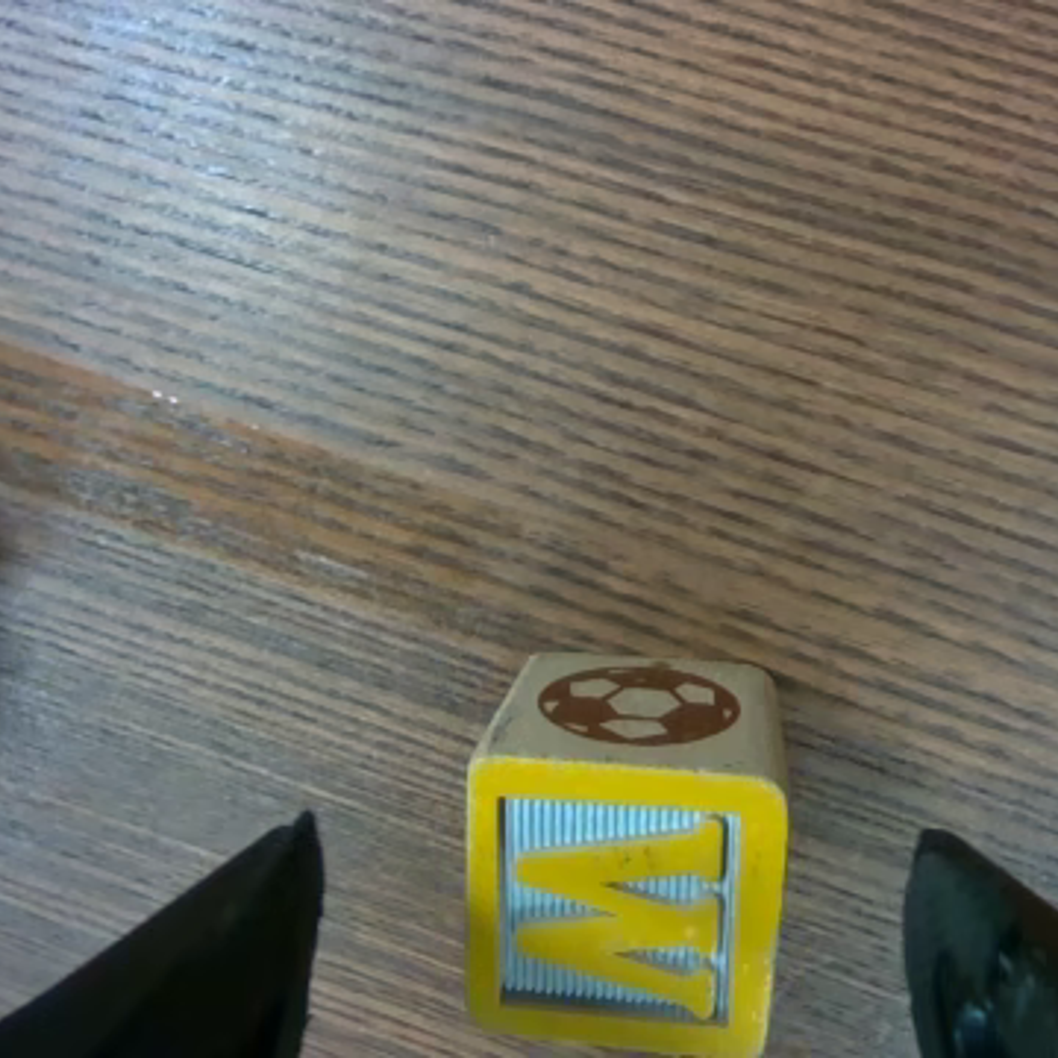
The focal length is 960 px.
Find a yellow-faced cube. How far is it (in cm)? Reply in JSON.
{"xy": [627, 783], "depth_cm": 8.3}
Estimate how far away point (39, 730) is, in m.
0.13
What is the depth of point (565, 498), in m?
0.11
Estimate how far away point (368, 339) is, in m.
0.11
